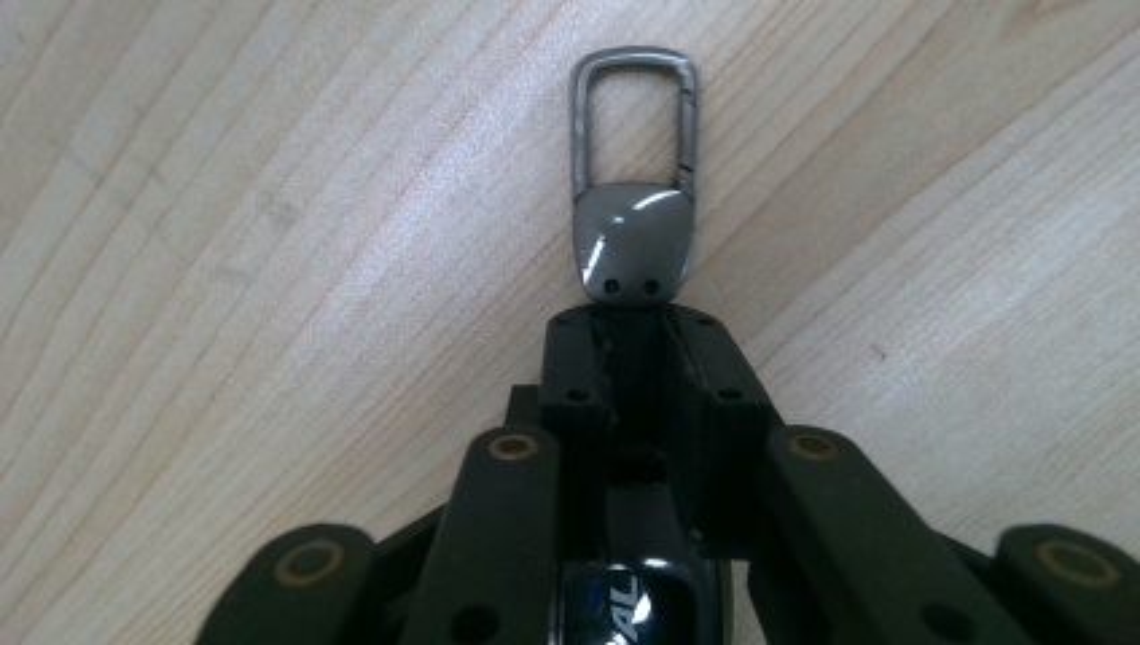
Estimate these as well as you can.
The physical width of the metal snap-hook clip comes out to two centimetres.
